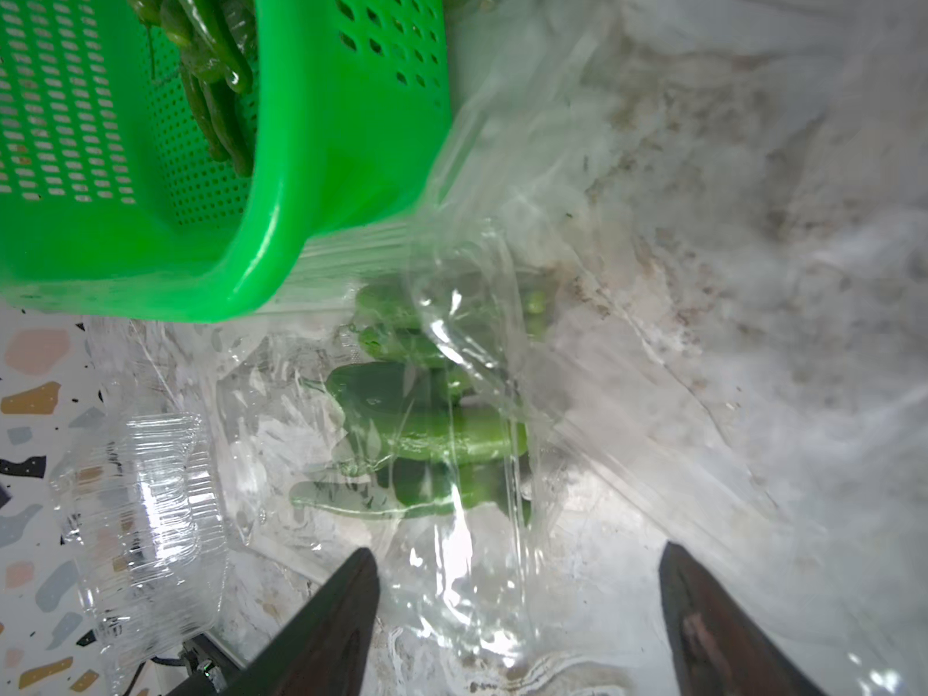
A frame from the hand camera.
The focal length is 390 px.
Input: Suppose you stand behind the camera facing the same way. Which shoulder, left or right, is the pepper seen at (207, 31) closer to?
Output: left
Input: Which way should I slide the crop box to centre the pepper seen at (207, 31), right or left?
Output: left
